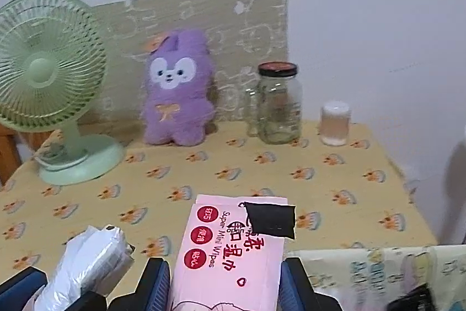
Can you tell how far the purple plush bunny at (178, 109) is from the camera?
606 millimetres, roughly.

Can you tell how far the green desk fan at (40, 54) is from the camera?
401 millimetres, roughly.

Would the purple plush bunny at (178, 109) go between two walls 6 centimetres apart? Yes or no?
no

